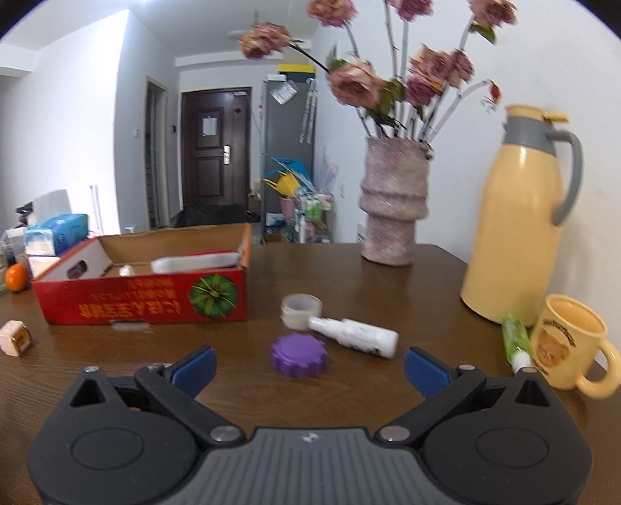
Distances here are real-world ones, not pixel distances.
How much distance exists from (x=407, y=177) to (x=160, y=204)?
3920 mm

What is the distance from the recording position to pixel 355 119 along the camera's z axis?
59.18 inches

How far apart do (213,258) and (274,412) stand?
24.8 cm

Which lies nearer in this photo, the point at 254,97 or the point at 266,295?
the point at 266,295

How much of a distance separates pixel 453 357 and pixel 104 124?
10.114 feet

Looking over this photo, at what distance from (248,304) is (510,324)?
352mm

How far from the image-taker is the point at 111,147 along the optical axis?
79.41 inches

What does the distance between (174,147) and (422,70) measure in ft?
14.94

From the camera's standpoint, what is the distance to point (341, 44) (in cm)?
153.8

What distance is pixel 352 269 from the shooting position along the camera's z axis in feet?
1.71

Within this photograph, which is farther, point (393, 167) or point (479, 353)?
point (393, 167)

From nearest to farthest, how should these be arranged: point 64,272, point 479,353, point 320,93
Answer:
point 479,353 < point 64,272 < point 320,93

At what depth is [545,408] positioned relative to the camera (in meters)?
0.05

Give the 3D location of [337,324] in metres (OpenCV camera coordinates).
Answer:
(0.027, 0.049, 0.310)

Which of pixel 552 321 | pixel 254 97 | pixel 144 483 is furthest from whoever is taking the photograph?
pixel 254 97

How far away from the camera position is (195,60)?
3230 mm

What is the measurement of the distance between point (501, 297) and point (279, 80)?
302.6cm

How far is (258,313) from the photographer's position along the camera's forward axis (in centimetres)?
37.0

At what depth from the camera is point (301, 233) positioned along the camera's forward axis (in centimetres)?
210.7

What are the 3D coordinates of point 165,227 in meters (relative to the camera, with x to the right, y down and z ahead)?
(-2.041, -0.735, 3.608)

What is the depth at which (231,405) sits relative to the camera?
0.23 m

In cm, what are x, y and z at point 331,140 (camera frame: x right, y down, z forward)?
(14.8, -109.8, 209.8)

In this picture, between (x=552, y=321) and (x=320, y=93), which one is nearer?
(x=552, y=321)
